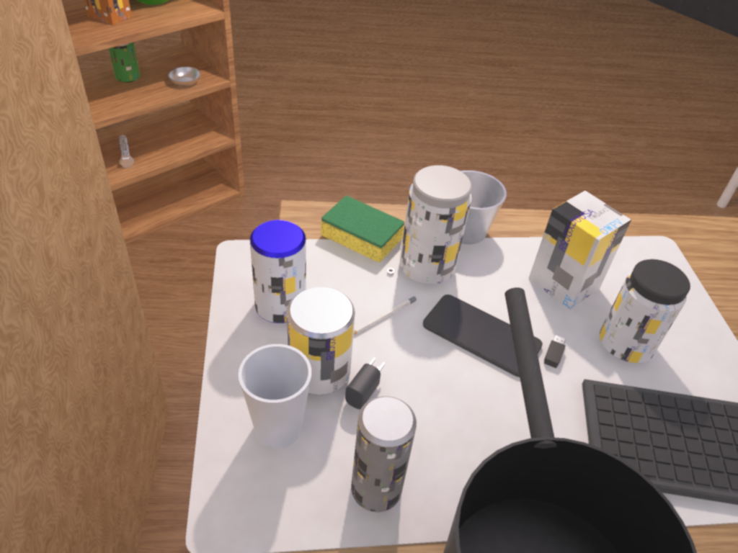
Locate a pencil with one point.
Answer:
[385, 315]

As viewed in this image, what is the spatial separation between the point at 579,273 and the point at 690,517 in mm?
308

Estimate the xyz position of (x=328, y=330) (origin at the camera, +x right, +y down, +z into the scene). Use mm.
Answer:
(-43, 56, 680)

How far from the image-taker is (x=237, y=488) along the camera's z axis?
2.181 ft

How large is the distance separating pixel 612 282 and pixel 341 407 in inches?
17.39

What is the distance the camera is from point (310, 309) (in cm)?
69.9

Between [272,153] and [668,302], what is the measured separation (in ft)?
5.263

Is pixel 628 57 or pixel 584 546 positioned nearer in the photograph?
pixel 584 546

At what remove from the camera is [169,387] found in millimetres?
1461

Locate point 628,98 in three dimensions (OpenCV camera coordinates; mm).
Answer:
(1026, -706, 2568)

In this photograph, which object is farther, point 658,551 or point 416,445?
point 416,445

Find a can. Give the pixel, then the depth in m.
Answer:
(382, 452), 0.572 m

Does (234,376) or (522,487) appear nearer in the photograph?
(522,487)

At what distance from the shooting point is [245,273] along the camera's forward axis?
0.885m

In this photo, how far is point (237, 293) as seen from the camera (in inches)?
33.75

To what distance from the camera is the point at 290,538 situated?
2.075ft

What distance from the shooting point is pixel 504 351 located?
80.7cm

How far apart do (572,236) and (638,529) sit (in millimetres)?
358

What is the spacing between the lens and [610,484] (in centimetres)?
61.2
